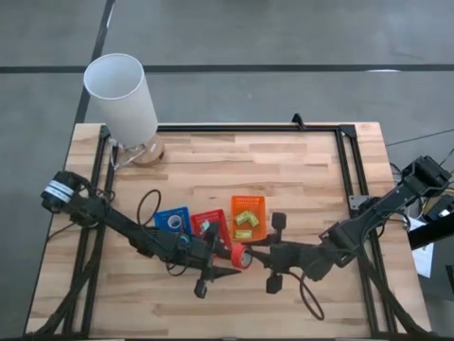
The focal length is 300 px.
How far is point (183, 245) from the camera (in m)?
0.758
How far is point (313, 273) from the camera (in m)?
0.595
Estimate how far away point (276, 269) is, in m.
0.641
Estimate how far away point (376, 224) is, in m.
0.647
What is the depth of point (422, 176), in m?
0.680
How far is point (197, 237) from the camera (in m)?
0.706
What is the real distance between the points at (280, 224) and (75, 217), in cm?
59.9
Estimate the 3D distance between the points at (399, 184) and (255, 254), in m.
0.357
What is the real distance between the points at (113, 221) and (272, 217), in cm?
37.5
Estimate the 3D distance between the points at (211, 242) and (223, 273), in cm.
8.1
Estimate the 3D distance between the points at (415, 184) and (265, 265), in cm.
36.8
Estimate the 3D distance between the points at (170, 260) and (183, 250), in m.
0.044
